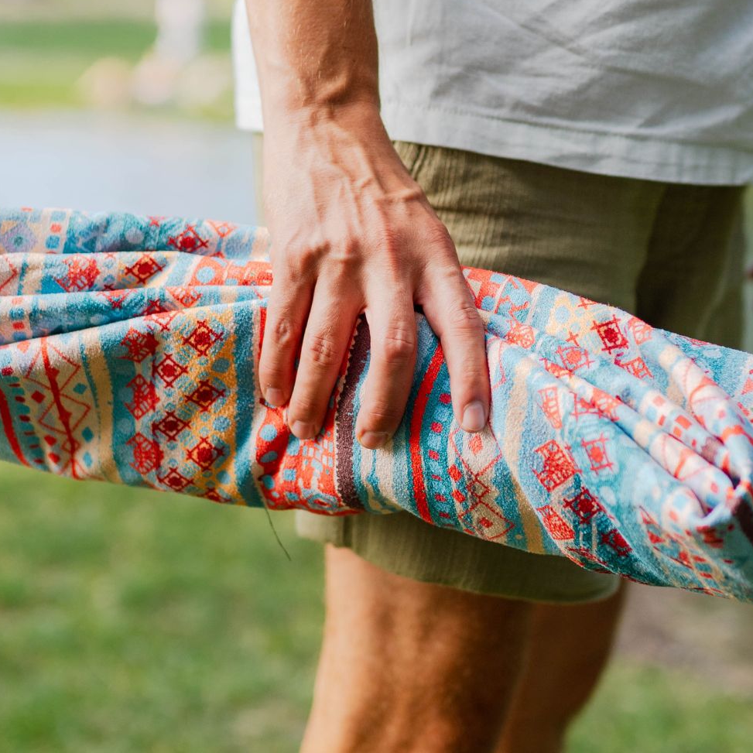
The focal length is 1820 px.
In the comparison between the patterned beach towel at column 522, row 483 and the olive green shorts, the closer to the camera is the patterned beach towel.
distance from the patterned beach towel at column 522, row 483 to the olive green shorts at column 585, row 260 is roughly 0.222 metres
